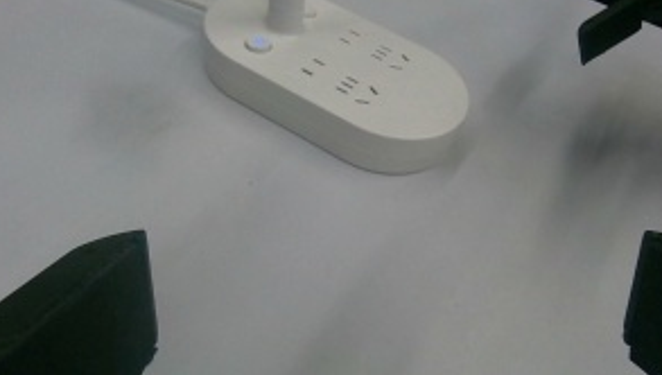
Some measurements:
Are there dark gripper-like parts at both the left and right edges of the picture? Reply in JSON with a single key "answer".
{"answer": "yes"}
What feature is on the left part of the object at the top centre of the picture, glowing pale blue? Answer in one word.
Button
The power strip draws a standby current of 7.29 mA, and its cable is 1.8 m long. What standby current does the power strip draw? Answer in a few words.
7.29 mA
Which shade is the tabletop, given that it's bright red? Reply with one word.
Grey
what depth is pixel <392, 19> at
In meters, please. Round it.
Roughly 0.41m from the viewpoint.
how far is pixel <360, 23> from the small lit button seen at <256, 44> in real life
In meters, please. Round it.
They're about 0.08m apart.
